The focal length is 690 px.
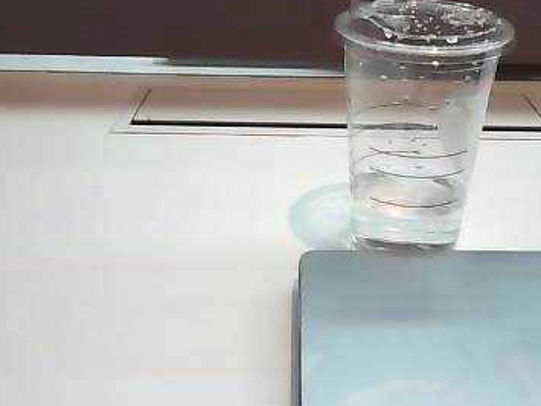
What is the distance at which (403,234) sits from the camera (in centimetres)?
39.3

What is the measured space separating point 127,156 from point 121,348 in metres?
0.23

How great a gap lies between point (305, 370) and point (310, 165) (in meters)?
0.25

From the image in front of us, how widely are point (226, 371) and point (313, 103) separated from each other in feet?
1.21

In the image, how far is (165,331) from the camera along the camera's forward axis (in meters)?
0.37

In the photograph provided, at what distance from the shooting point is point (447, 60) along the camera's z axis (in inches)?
13.16

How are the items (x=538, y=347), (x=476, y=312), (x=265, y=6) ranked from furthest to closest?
(x=265, y=6)
(x=476, y=312)
(x=538, y=347)

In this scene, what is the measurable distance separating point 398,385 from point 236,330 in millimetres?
98

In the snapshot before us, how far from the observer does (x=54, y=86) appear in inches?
27.51

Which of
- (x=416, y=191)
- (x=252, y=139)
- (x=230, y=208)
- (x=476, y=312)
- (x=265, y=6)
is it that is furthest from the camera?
(x=265, y=6)

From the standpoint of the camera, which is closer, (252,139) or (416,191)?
(416,191)

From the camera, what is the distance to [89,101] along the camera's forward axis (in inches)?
25.98

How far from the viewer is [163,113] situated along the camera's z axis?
0.64 metres

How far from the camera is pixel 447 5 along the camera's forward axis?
37.7 cm

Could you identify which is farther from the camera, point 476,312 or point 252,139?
point 252,139

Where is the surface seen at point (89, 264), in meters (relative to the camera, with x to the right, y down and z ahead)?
(-0.108, 0.037, 0.423)

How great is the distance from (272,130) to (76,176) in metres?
0.17

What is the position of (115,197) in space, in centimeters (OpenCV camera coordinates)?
(-10.9, -0.4, 49.5)

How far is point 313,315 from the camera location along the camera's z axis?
0.35m

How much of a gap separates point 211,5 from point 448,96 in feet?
1.26

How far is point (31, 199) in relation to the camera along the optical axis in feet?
1.63

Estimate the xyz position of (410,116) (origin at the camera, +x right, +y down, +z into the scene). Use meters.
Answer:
(0.073, -0.045, 0.355)

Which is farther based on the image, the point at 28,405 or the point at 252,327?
the point at 252,327
